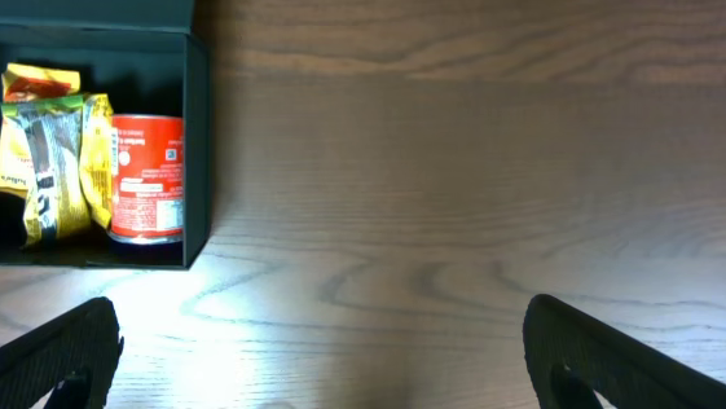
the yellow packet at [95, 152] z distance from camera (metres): 0.35
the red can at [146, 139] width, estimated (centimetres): 5
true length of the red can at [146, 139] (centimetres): 10
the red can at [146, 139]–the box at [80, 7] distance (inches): 4
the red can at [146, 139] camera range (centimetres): 33
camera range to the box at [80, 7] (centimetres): 30
